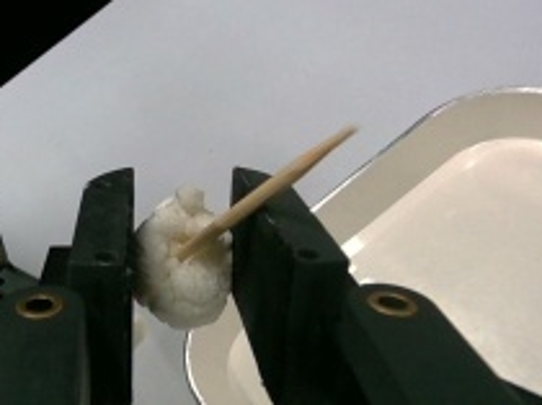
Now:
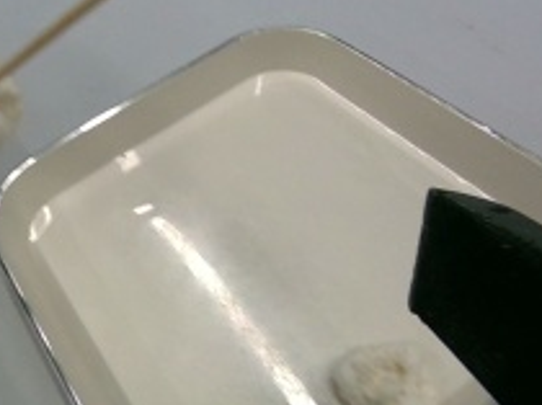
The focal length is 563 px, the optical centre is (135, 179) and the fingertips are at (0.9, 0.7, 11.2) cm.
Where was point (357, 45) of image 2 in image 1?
out of view
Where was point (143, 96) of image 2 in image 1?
[330, 198]
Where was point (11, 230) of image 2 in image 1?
[209, 373]
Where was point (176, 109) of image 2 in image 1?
[371, 206]
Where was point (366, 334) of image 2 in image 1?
out of view
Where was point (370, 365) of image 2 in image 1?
out of view
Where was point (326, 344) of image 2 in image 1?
out of view
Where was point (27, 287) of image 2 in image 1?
out of view
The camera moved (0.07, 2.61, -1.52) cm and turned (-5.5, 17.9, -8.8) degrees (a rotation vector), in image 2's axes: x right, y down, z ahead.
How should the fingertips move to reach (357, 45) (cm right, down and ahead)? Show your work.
Same point in image 1: out of view, so can't triangulate
Estimated depth ~ 23.9 cm
Right of the camera = (x - centre x) * depth / focal length = (357 - 135) * 23.9 / 563 = 9.4 cm
Down from the camera = (y - centre y) * depth / focal length = (45 - 179) * 23.9 / 563 = -5.7 cm
Offset = (right, down, depth) - fingertips = (9.4, -5.7, 23.9) - (0.9, 0.7, 11.2) = (8.5, -6.4, 12.7) cm
Between the fingers? no
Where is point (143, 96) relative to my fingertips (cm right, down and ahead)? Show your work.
Same point in image 1: (330, 198)
Lens distortion: small
Corrected for the turn = (330, 198) rotated by (5.5, -17.9, 8.8) degrees = (147, 159)
Disparity in y = 159 - 96 = 63 px
Pixels from centre = 159 - 179 = -20 px
Depth = (focal length * move down - pixels from centre * move ahead) / disparity = (563 * 2.61 - (-20) * (-1.52)) / 63 = (1469.43 - 30.4) / 63 = 1439.03 / 63 = 22.8 cm
Right of the camera = (x - centre x) * depth / focal length = (143 - 135) * 22.8 / 563 = 0.3 cm
Down from the camera = (y - centre y) * depth / focal length = (96 - 179) * 22.8 / 563 = -3.4 cm
Offset = (right, down, depth) - fingertips = (0.3, -3.4, 22.8) - (0.9, 0.7, 11.2) = (-0.6, -4.1, 11.6) cm
Between the fingers? no
